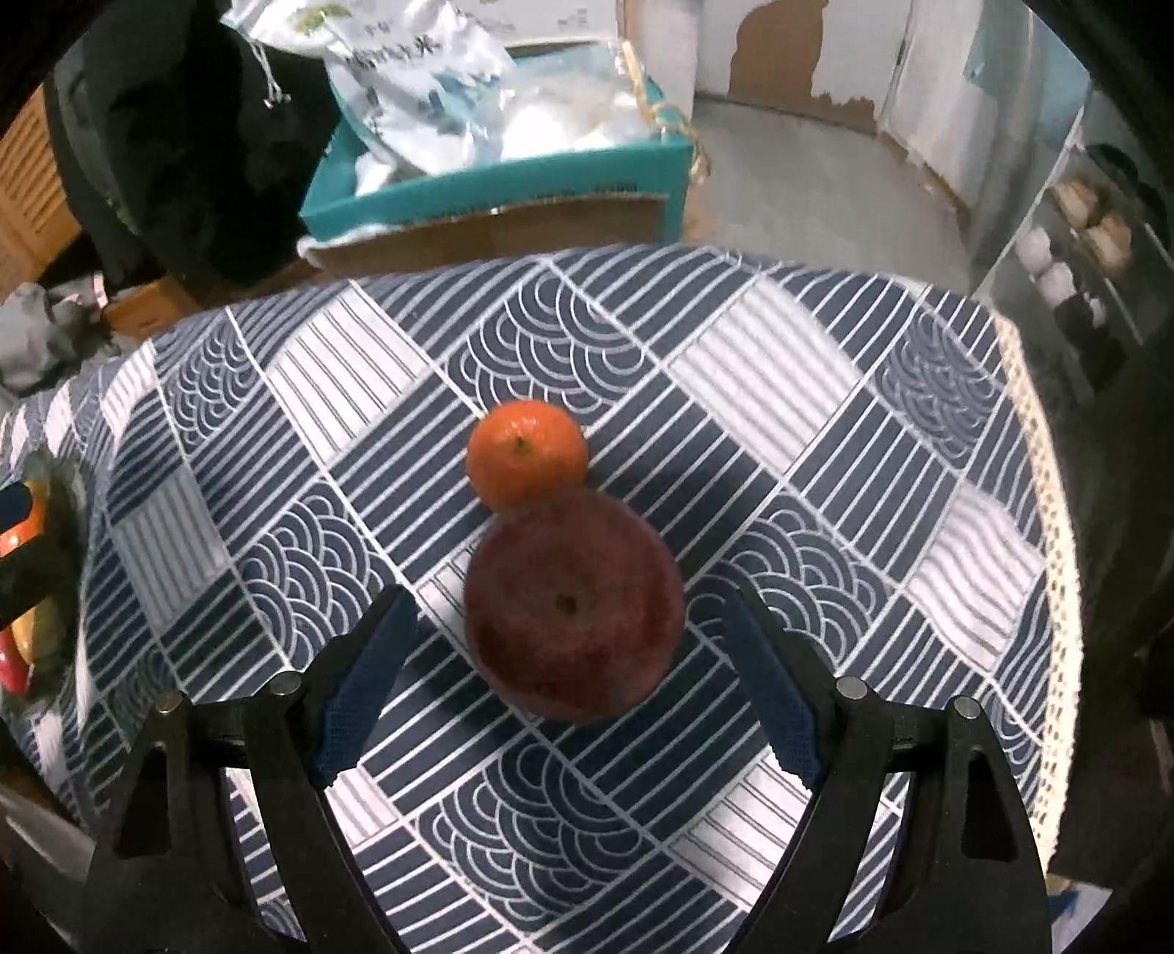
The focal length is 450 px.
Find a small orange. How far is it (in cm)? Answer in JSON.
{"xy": [527, 448], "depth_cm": 15.3}
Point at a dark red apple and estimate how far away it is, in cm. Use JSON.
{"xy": [572, 588], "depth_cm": 11.9}
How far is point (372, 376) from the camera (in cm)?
20.6
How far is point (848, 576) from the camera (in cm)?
16.3
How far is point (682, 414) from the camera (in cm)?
19.3
